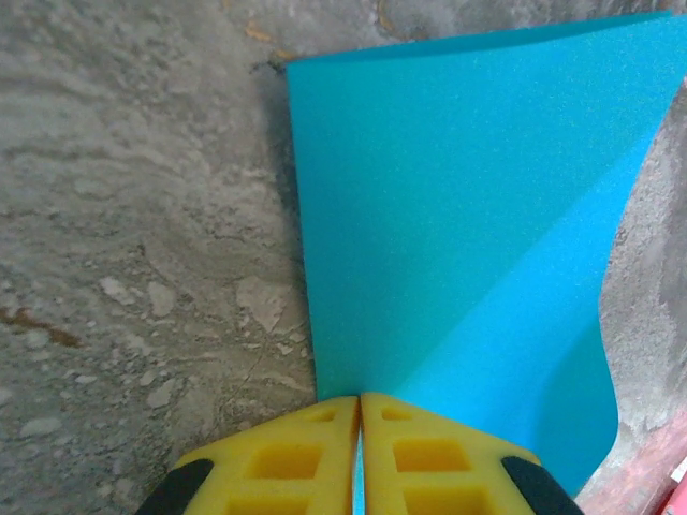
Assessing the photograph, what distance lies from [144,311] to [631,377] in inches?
7.86

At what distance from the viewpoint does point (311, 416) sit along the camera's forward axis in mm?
78

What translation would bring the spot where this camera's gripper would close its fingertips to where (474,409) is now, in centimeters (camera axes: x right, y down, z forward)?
(3.4, 0.7, 2.4)

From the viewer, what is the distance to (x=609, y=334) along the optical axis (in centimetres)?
14.9

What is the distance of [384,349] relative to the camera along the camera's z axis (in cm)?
8.7

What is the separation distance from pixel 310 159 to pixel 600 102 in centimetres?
6.9

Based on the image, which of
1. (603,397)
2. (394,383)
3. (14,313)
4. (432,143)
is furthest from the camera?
(603,397)

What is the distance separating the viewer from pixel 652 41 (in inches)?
3.57

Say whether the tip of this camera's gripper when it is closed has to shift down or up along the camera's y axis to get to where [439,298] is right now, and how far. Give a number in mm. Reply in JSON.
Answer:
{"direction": "up", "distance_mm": 26}

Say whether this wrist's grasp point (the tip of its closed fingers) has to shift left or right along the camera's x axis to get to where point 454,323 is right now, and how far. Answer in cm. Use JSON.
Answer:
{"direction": "right", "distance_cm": 2.3}

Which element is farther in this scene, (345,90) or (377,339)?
(377,339)

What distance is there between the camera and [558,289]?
115 millimetres

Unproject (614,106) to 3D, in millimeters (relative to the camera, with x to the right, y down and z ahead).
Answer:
(60, -34, 94)

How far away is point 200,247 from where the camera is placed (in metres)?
0.060

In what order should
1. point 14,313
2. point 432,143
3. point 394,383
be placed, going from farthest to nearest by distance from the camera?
point 394,383 > point 432,143 > point 14,313

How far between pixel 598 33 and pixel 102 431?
0.370 feet

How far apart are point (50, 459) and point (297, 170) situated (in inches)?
2.20

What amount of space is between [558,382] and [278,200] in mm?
122

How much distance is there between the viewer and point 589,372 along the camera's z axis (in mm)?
148

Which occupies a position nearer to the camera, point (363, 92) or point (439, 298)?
point (363, 92)

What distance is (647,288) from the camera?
15.1 cm

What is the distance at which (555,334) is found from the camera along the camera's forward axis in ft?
0.411

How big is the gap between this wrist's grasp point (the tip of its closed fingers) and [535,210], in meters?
0.061

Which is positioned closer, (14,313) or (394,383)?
(14,313)

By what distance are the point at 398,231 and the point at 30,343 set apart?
0.057m

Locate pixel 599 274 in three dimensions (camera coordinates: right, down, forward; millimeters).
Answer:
(74, 5, 124)

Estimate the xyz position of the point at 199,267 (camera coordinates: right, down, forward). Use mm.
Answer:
(-22, 1, 61)
